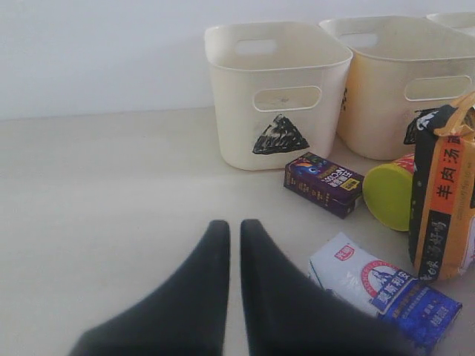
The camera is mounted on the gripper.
I'm aiming for the purple carton at (x=323, y=184): left or right from here?
[1] right [2] left
1
Would moving the gripper 40 cm in its pointing direction leave it still before the purple carton at (x=323, y=184)?
[1] Yes [2] No
2
